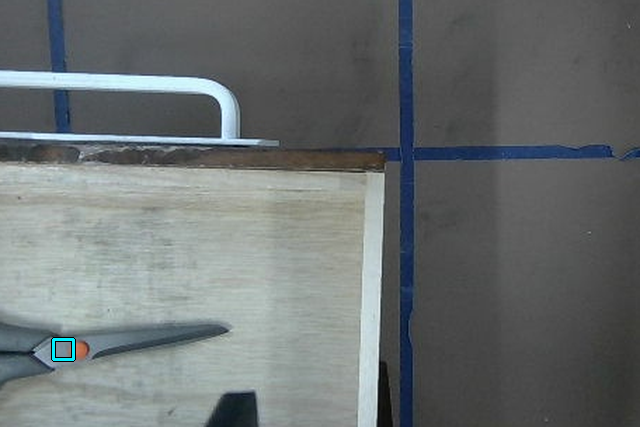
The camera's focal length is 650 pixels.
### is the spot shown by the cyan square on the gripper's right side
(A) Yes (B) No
(B)

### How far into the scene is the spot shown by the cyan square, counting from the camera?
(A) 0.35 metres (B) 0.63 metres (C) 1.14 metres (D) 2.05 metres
(A)

